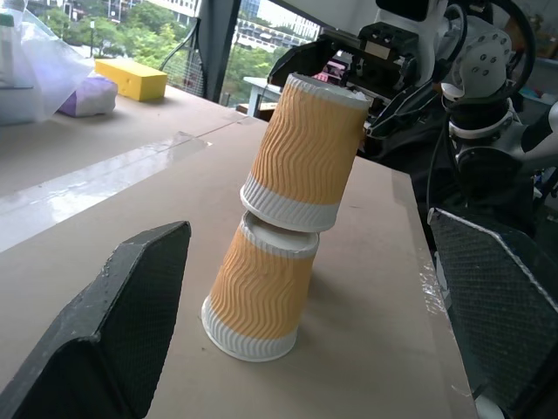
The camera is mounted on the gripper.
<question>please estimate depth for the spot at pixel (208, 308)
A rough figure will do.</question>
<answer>9 in.</answer>
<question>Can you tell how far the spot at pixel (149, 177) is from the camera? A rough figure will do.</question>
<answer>15 in.</answer>
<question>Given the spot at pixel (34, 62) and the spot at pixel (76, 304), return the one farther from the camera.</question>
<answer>The spot at pixel (34, 62).</answer>
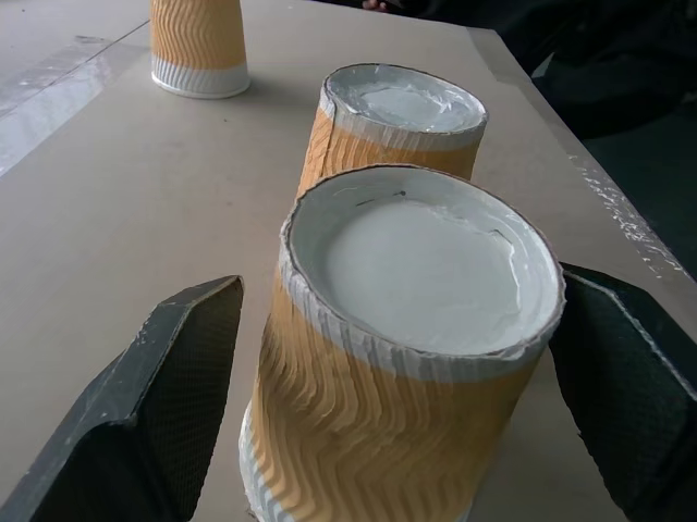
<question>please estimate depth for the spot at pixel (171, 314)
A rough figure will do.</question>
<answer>3 in.</answer>
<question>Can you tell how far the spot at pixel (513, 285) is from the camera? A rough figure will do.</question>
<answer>3 in.</answer>
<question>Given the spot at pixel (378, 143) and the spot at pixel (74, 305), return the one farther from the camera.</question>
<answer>The spot at pixel (74, 305).</answer>
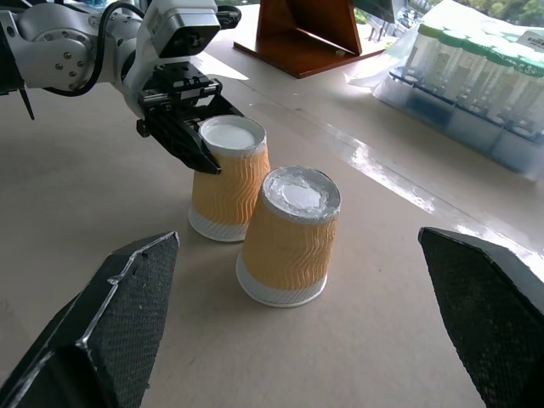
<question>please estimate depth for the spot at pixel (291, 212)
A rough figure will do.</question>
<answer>9 in.</answer>
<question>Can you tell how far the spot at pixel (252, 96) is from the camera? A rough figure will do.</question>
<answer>20 in.</answer>
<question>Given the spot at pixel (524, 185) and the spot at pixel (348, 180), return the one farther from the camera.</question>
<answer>The spot at pixel (524, 185).</answer>
